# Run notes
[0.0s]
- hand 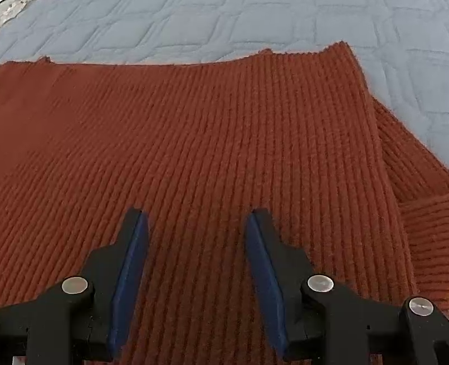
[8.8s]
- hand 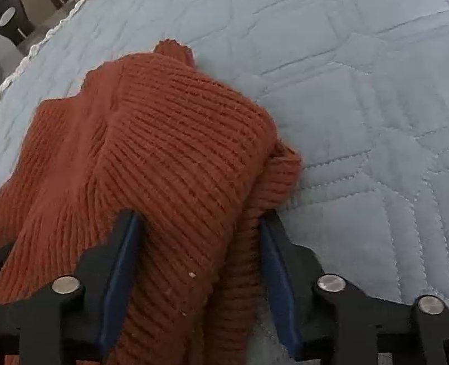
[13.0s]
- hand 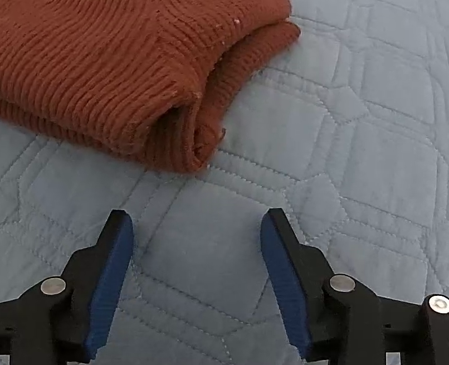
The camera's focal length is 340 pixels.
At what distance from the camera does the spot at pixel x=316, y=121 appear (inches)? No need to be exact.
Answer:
6
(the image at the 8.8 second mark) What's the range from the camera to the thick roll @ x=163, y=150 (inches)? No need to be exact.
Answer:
5
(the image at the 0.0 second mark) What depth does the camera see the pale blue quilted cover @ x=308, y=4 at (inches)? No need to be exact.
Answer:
10
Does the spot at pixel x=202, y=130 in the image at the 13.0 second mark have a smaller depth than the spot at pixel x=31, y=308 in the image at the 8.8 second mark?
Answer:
no
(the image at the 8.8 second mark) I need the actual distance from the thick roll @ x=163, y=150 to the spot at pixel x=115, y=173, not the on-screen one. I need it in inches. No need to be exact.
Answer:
1
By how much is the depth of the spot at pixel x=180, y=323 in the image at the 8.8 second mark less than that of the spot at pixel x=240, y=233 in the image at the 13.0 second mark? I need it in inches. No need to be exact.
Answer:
1
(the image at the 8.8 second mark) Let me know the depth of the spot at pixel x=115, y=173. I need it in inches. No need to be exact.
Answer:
5
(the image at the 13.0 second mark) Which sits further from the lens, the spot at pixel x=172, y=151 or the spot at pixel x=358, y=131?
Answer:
spot at pixel x=358, y=131
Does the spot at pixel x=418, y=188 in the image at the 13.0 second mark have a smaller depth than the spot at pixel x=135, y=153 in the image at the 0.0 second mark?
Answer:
yes
